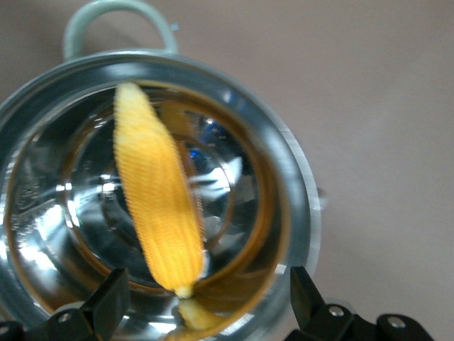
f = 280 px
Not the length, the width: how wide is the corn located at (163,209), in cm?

4.4

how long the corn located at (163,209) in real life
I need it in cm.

17.7

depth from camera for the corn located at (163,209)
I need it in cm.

19.8

